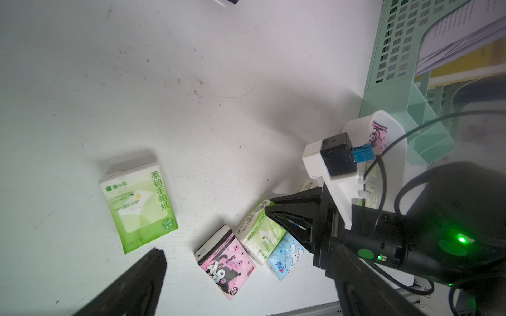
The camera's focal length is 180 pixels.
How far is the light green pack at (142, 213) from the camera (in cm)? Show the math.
Actual span ≈ 7.3 cm
Edge pixels: (127, 170), (152, 240)
Apparent span = √((152 - 127)² + (240 - 170)²) = 74 px
Depth = focal length × actual span / apparent span = 180 × 7.3 / 74 = 17.8 cm
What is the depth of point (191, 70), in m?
0.229
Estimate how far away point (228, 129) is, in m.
0.255
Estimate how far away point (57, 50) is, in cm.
16.9
